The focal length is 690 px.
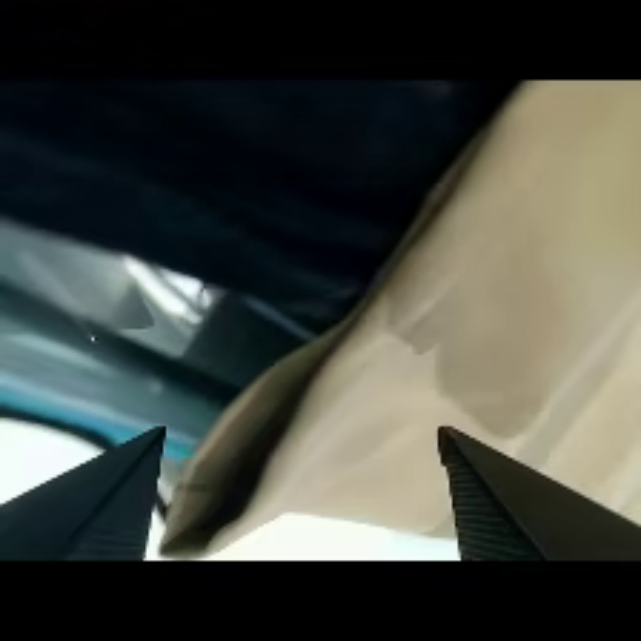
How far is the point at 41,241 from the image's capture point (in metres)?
0.140
